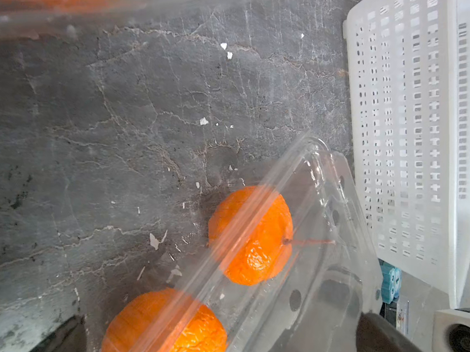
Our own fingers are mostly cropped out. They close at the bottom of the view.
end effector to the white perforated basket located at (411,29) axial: 0.23 metres.
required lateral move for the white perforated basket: Right.
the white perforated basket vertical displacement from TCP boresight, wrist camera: 0.09 metres up.
